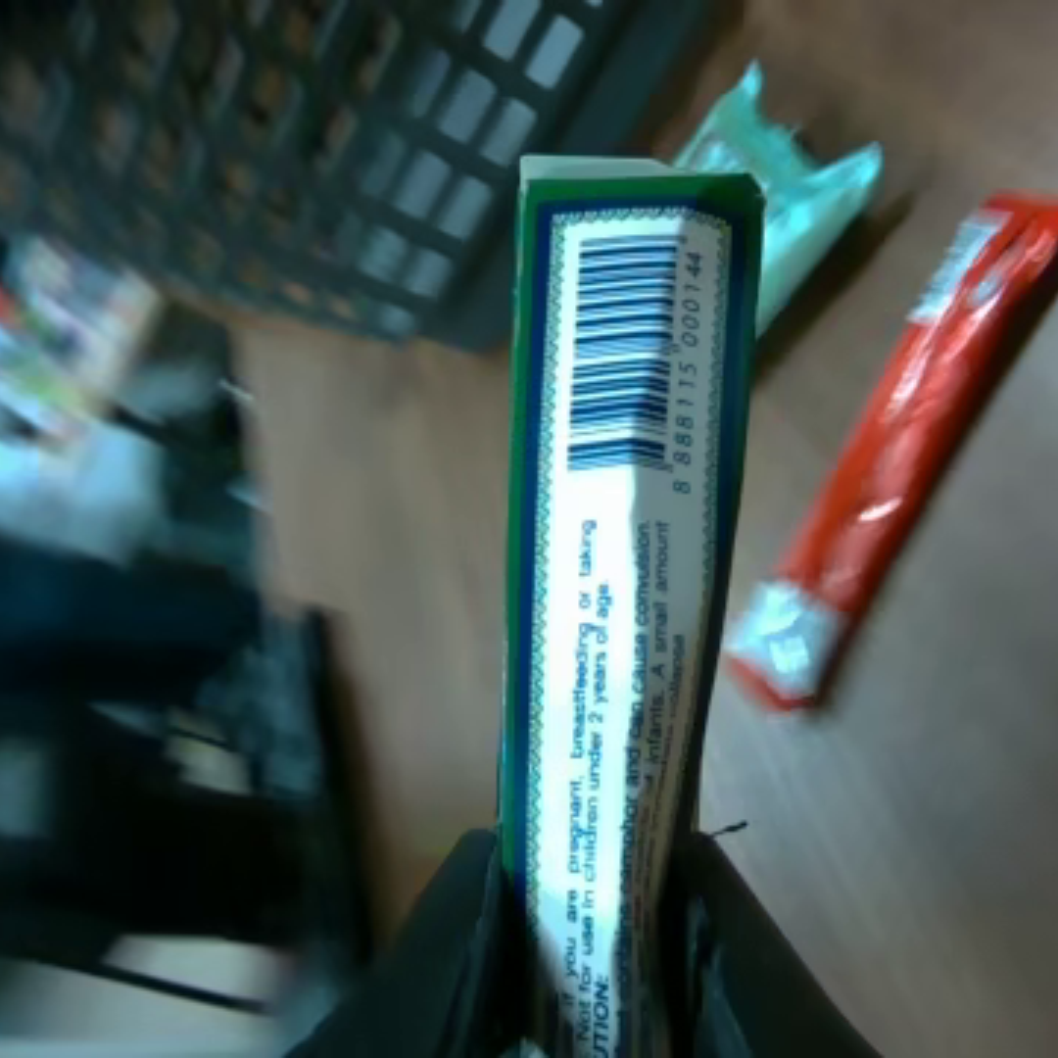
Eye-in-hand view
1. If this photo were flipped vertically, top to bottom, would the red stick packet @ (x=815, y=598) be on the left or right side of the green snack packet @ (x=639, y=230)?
right
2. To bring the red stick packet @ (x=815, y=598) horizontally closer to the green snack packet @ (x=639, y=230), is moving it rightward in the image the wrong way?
yes
